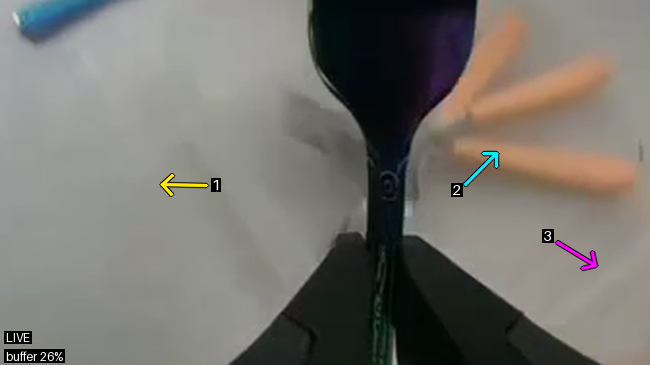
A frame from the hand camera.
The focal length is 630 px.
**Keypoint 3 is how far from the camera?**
Around 0.332 m

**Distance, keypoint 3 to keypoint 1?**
Around 0.226 m

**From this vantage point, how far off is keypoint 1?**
Around 0.294 m

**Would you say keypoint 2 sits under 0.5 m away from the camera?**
Yes

